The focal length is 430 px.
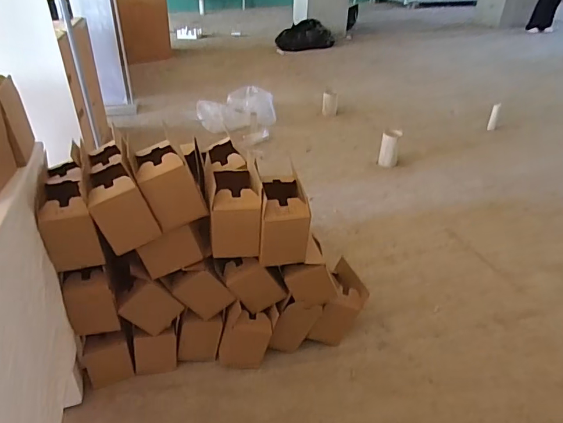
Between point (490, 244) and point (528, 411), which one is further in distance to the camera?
point (490, 244)

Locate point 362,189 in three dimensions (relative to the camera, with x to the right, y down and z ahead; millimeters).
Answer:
(476, -123, 2629)

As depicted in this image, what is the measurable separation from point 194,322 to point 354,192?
1.51 m

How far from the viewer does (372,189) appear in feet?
8.67

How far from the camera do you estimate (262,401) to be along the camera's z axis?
129.7 centimetres

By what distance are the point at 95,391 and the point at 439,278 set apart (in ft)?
4.64

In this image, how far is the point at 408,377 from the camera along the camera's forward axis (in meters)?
1.41

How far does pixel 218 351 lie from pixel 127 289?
389mm

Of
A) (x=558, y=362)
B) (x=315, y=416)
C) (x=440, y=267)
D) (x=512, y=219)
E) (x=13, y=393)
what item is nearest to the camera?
(x=13, y=393)

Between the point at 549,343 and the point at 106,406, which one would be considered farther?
the point at 549,343

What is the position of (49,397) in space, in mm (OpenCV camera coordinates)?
(-524, 420, 901)

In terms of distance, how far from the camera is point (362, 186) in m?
2.64

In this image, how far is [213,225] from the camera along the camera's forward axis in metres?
1.17

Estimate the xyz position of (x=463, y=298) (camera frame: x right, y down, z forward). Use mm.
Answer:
(717, 351, 1766)

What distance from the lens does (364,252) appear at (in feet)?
6.48

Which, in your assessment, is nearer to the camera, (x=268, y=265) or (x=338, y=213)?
(x=268, y=265)

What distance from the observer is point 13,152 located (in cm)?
101.5

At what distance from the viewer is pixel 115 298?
1209 millimetres

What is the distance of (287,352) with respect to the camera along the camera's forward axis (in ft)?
4.80

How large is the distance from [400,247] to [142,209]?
1347 mm

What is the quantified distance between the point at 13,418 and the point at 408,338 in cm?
127.6

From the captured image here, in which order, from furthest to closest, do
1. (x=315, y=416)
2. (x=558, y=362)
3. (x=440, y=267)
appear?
(x=440, y=267), (x=558, y=362), (x=315, y=416)

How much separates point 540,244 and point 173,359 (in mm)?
1758
